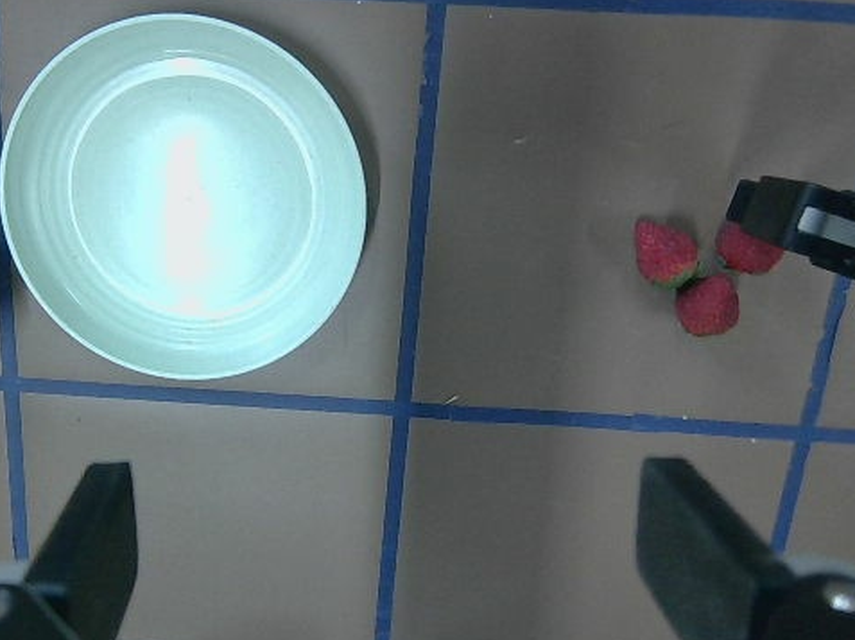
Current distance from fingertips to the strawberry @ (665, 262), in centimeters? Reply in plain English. Around 33.6 centimeters, I'd say.
